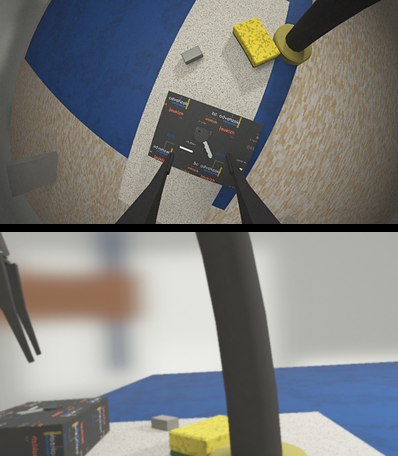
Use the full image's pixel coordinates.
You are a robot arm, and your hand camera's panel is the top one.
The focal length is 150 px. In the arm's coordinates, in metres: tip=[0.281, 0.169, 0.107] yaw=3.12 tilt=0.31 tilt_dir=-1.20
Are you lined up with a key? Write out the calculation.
Key: at (203, 139)
Where the gripper would land: (204, 144)
Gap right in the image ≈ -0.002 m
Gap up in the image ≈ 0.009 m
Image right, in the arm's axes = (cos(yaw), sin(yaw)) = (cos(3.12), sin(3.12)) = (-1.000, 0.022)
Image up, in the arm's axes = (-sin(yaw), cos(yaw)) = (-0.022, -1.000)
Move = gap right × image right + gap up × image up = -0.002 × (-1.000, 0.022) + 0.009 × (-0.022, -1.000) = (0.002, -0.009) m
Goal = tip + move = (0.281, 0.169) + (0.002, -0.009) = (0.283, 0.160) m
Length of the move = √(0.002² + (-0.009)²) = 0.009 m
Lined up (within 0.02 m)? 0.009 < 0.02, so yes
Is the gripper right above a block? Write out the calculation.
Block: at (192, 55)
Where the gripper would land: (204, 144)
Gap right in the image ≈ -0.029 m
Gap up in the image ≈ 0.159 m
Image right, in the arm's axes = (cos(yaw), sin(yaw)) = (cos(3.12), sin(3.12)) = (-1.000, 0.022)
Image up, in the arm's axes = (-sin(yaw), cos(yaw)) = (-0.022, -1.000)
Move = gap right × image right + gap up × image up = -0.029 × (-1.000, 0.022) + 0.159 × (-0.022, -1.000) = (0.026, -0.160) m
Goal = tip + move = (0.281, 0.169) + (0.026, -0.160) = (0.307, 0.009) m
Length of the move = √(0.026² + (-0.160)²) = 0.162 m
Lined up (within 0.02 m)? 0.162 ≥ 0.02, so no
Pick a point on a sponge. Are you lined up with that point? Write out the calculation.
Sponge: at (255, 41)
Where the gripper would land: (204, 144)
Gap right in the image ≈ 0.091 m
Gap up in the image ≈ 0.183 m
Image right, in the arm's axes = (cos(yaw), sin(yaw)) = (cos(3.12), sin(3.12)) = (-1.000, 0.022)
Image up, in the arm's axes = (-sin(yaw), cos(yaw)) = (-0.022, -1.000)
Move = gap right × image right + gap up × image up = 0.091 × (-1.000, 0.022) + 0.183 × (-0.022, -1.000) = (-0.095, -0.181) m
Goal = tip + move = (0.281, 0.169) + (-0.095, -0.181) = (0.186, -0.012) m
Length of the move = √((-0.095)² + (-0.181)²) = 0.204 m
Lined up (within 0.02 m)? 0.204 ≥ 0.02, so no
